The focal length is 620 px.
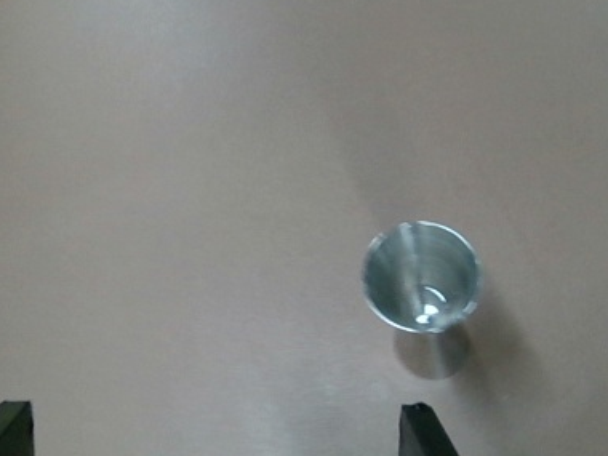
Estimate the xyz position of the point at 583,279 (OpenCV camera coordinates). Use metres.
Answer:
(0.154, 0.028, 0.358)

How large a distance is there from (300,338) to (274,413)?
0.148ft

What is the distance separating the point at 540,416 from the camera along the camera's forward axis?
0.335 m

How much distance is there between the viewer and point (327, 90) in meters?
0.444

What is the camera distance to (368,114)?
42.8 centimetres

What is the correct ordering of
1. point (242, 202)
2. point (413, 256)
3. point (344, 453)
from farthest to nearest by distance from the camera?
point (242, 202)
point (344, 453)
point (413, 256)

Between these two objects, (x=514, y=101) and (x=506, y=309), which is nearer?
(x=506, y=309)

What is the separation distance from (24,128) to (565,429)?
0.436m

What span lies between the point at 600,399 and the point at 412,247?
0.456 ft

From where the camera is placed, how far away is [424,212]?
392mm

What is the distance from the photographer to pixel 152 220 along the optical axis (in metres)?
0.431

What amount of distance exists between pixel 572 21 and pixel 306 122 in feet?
0.632

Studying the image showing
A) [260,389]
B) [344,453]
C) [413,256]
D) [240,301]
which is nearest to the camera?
[413,256]

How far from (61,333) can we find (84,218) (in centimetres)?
8.4

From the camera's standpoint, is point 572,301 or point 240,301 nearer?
point 572,301

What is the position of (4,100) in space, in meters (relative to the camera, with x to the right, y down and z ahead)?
(-0.259, -0.110, 0.510)

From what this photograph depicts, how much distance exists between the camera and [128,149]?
0.460 m

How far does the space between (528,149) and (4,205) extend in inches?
14.97

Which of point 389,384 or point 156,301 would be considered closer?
point 389,384

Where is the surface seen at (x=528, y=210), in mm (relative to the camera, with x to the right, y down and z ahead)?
(133, -11, 380)

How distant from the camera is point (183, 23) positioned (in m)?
0.500

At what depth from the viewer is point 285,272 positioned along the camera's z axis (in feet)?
1.296

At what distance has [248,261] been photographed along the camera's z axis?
0.403m
